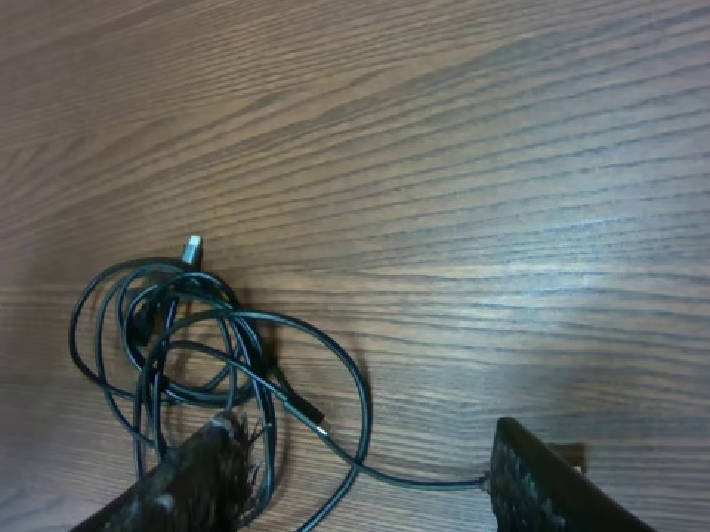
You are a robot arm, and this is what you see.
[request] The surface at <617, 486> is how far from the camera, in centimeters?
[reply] 21.8 centimeters
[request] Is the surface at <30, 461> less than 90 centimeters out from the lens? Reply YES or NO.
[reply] YES
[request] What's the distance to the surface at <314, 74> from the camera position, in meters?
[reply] 0.305 meters
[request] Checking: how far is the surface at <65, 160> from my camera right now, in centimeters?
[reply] 40.3 centimeters
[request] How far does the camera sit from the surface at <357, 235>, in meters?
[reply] 0.285 meters
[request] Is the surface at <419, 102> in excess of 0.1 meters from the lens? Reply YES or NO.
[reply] YES
